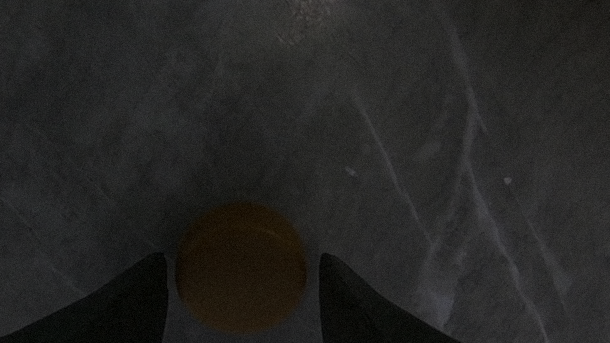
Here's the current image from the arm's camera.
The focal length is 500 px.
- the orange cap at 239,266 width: 4 cm.
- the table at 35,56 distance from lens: 13 cm.
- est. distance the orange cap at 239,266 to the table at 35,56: 8 cm.
